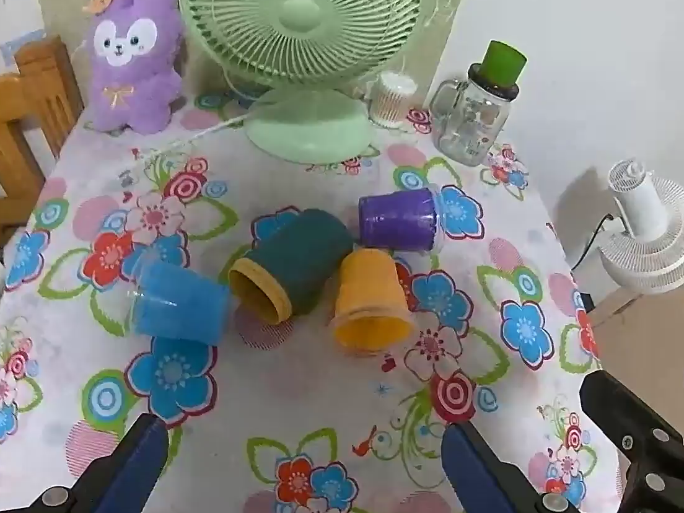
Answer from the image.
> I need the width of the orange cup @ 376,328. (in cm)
Around 6 cm
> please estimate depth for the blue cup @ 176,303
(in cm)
Around 29 cm
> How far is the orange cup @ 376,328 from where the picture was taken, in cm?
Around 34 cm
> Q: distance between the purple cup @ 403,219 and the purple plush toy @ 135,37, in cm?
Around 39 cm
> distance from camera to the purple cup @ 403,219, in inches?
Around 14 in
